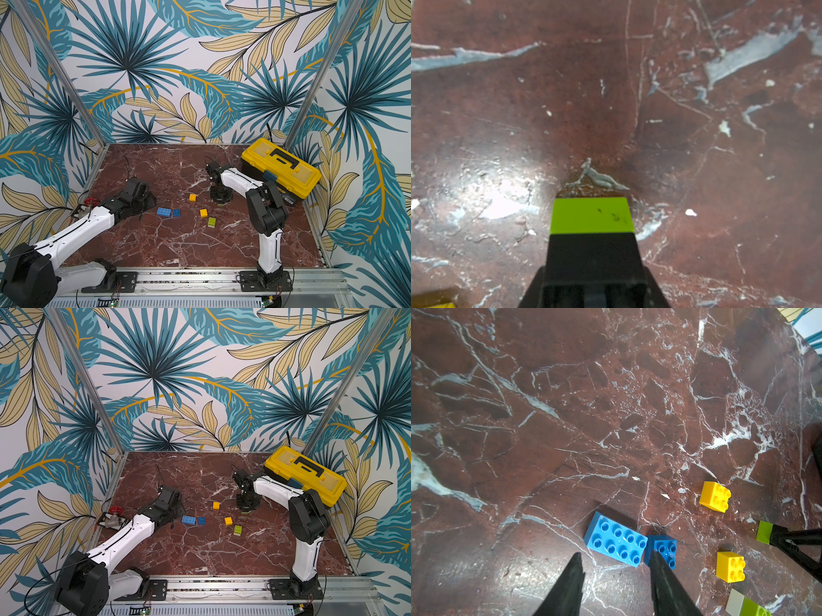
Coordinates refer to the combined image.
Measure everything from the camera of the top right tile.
Can u tell how long the lime-green brick at <591, 216> is
Give it in mm. A rough figure will do. Leave out the unit.

32

If you stretched a string from the desk at <737, 114> straight to the black brick at <591, 248>, how long would it be? Give it in mm. A rough figure will do. Leave out the unit.

75

